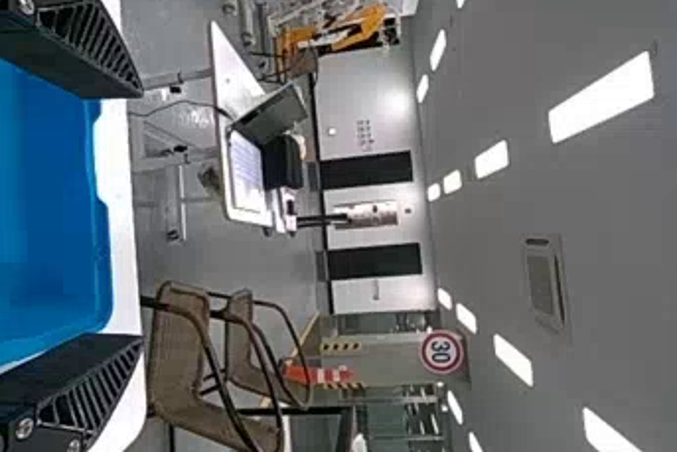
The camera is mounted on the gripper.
i wonder if the round red-rimmed sign located at 441,350 is wider than 0.3 meters
a: No b: Yes
b
i need the depth for the round red-rimmed sign located at 441,350
a: 4.74 meters b: 3.12 meters
a
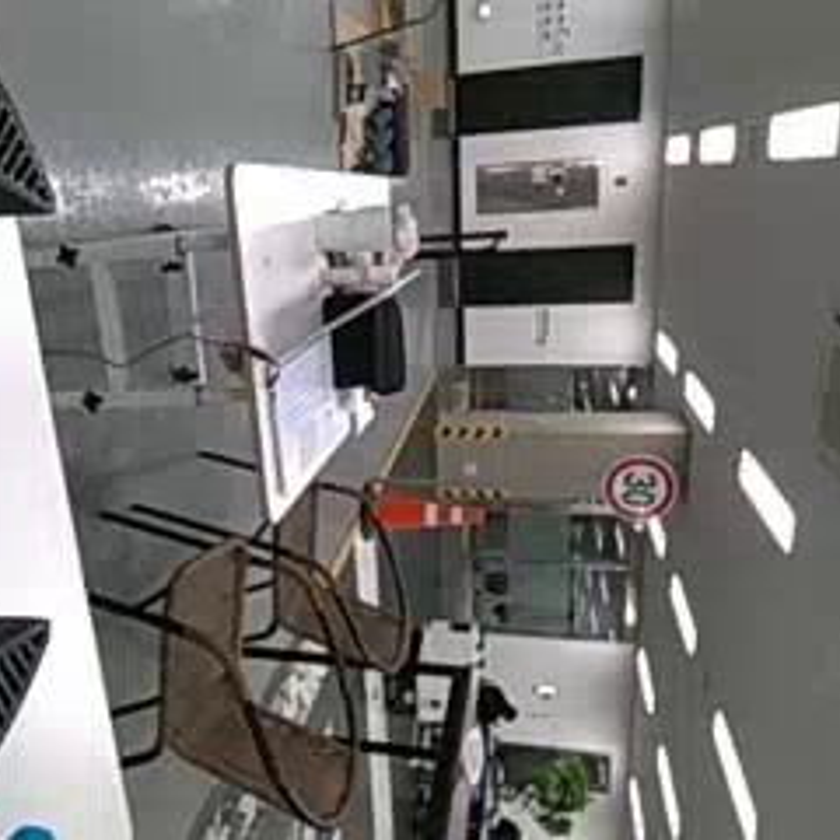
i need the depth for the round red-rimmed sign located at 638,488
a: 2.01 meters b: 3.14 meters c: 4.93 meters
c
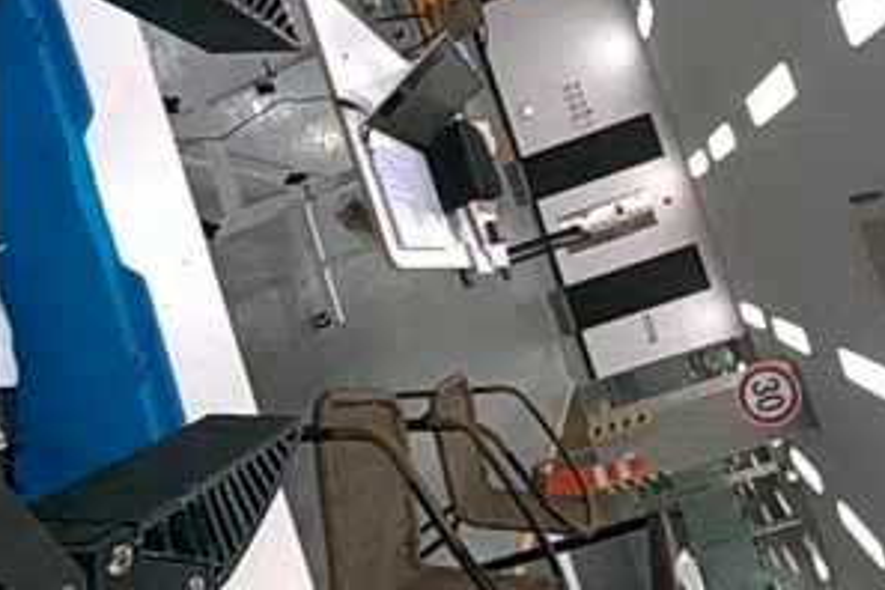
i need the depth for the round red-rimmed sign located at 770,391
a: 7.84 meters b: 4.72 meters
b
